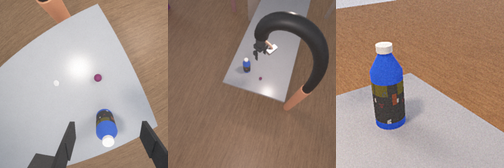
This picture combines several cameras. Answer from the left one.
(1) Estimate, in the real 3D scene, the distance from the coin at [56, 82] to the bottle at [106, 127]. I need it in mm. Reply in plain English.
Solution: It's about 238 millimetres.
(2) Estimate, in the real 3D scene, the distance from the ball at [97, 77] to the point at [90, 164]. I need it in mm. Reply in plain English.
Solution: It's about 1285 millimetres.
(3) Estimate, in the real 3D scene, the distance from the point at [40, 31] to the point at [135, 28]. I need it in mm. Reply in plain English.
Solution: It's about 892 millimetres.
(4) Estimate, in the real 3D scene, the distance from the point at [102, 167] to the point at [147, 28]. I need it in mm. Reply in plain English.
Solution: It's about 1593 millimetres.
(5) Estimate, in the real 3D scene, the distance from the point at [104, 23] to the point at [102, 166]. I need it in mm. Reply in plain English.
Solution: It's about 1471 millimetres.
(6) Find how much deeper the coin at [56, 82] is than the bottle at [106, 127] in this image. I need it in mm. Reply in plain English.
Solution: About 128 millimetres.
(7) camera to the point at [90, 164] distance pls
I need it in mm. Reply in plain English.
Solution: The camera is 1251 millimetres from the point at [90, 164].
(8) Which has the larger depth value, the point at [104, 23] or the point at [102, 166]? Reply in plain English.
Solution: The point at [102, 166] is deeper.
